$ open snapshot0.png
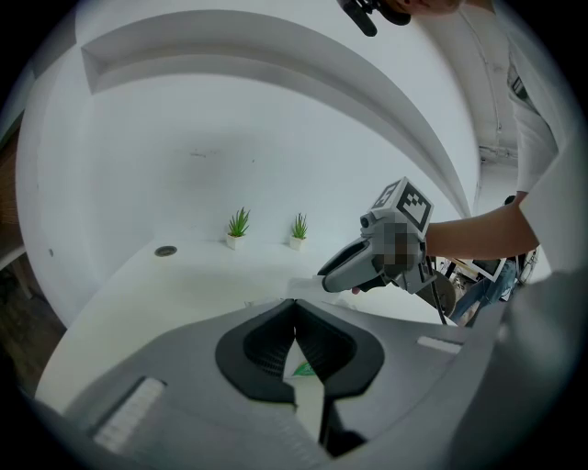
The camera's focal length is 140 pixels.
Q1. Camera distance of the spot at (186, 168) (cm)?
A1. 34.6

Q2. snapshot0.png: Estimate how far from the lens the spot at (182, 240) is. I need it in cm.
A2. 40.1

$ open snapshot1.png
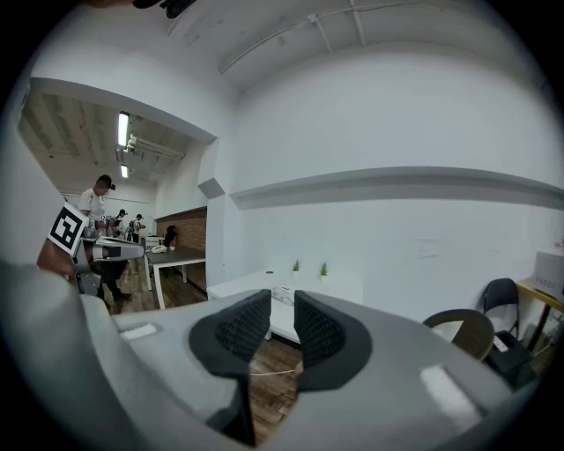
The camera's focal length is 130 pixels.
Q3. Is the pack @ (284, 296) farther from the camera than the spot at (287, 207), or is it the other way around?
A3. spot at (287, 207)

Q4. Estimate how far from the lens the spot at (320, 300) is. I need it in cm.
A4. 8.7

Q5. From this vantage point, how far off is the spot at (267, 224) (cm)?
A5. 124.7

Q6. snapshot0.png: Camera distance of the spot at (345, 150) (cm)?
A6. 50.2

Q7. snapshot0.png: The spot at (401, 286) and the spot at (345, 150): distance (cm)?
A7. 54.1

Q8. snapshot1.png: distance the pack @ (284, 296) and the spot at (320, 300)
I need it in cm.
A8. 60.3

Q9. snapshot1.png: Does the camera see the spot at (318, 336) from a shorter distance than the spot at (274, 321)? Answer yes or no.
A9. Yes.

